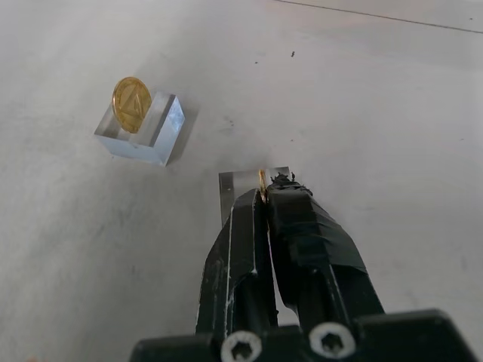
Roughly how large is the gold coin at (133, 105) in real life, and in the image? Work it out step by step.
Physical span ≈ 1.8 cm
Opposite edges: (112, 95), (147, 112)
Apparent span = √((147 - 112)² + (112 - 95)²) = 39 px
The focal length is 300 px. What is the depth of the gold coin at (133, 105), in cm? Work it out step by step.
Depth = focal length · physical span / apparent span = 300 · 1.8 / 39 = 13.8 cm
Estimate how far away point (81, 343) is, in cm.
10.9
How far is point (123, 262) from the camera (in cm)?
12.2
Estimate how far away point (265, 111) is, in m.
0.16
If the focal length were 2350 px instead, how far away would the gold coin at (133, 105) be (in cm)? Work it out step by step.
Depth = focal length · physical span / apparent span = 2350 · 1.8 / 39 = 108.5 cm
